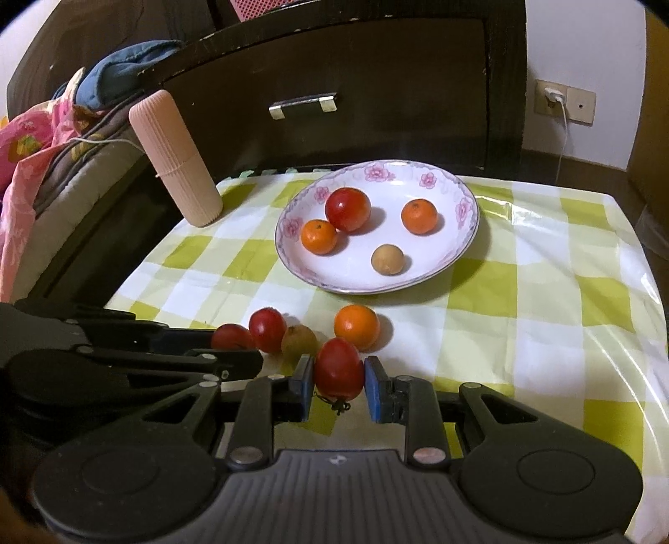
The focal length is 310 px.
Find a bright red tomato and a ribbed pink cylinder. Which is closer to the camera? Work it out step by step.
Bright red tomato: at (338, 367), depth: about 13.7 cm
Ribbed pink cylinder: at (159, 125), depth: about 27.4 cm
Depths: 13.7 < 27.4
Answer: bright red tomato
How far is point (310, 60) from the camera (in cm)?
30.2
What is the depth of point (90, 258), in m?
0.354
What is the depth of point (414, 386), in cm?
9.3
